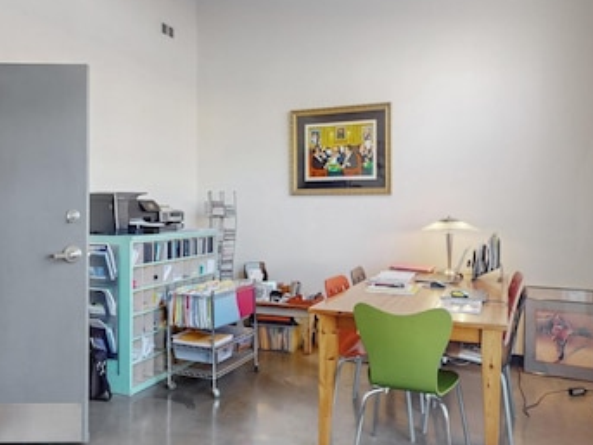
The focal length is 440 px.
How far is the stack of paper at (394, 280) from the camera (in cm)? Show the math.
Edge pixels: (367, 281), (414, 283)
Actual span: about 32.5 cm
Span in pixels = sqrt((414 - 367)^2 + (283 - 281)^2) = 47 px
Depth = focal length * actual span / span in pixels = 440 * 32.5 / 47 = 304.3 cm
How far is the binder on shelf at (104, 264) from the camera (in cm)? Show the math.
Edge pixels: (103, 243), (104, 280)
Actual span: about 26.8 cm
Span in pixels = sqrt((104 - 103)^2 + (280 - 243)^2) = 37 px
Depth = focal length * actual span / span in pixels = 440 * 26.8 / 37 = 318.7 cm
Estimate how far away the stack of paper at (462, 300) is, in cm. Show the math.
Edge pixels: (440, 300), (484, 302)
Actual span: about 25.8 cm
Span in pixels = sqrt((484 - 440)^2 + (302 - 300)^2) = 44 px
Depth = focal length * actual span / span in pixels = 440 * 25.8 / 44 = 258.0 cm
